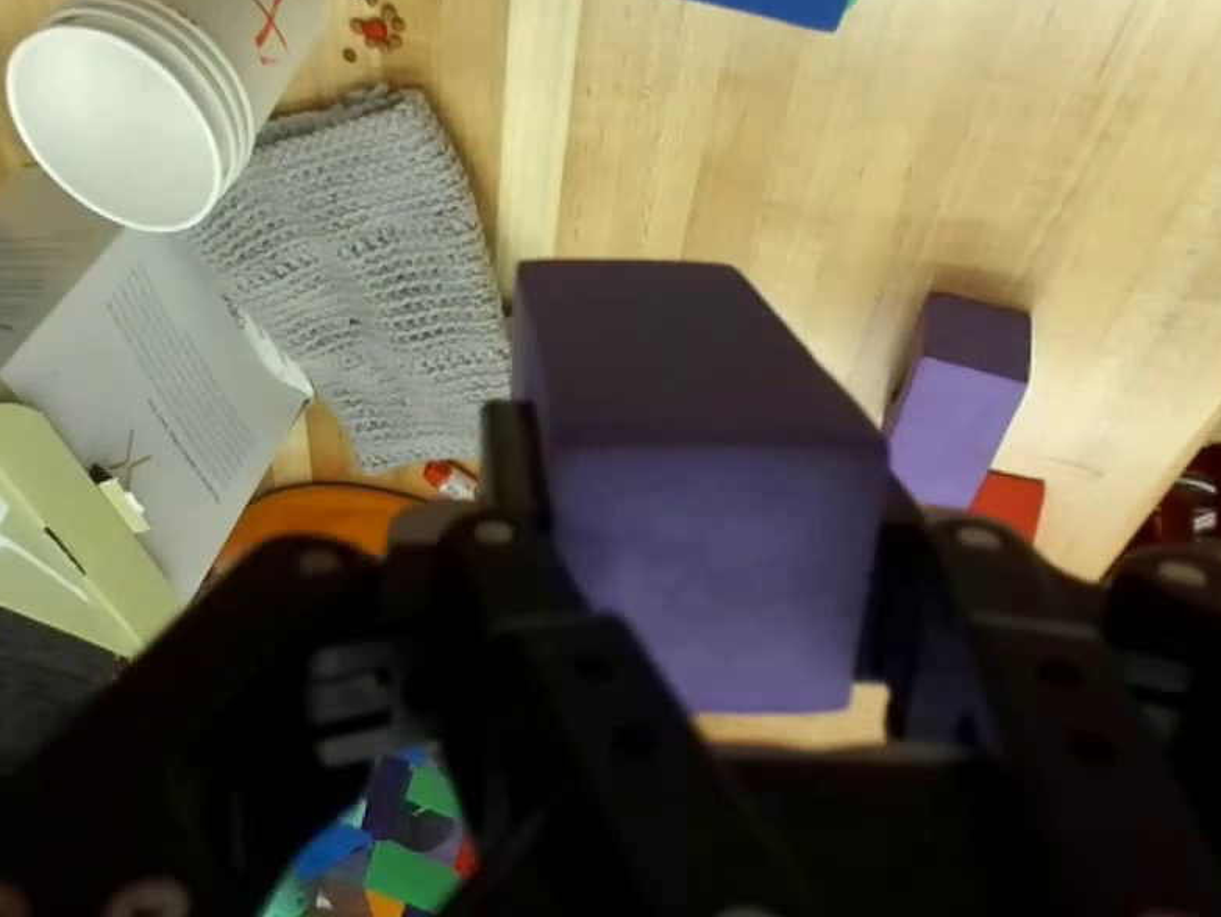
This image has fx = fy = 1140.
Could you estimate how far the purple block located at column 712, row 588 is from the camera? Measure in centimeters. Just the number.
13.1
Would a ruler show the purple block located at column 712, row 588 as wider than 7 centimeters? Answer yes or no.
No
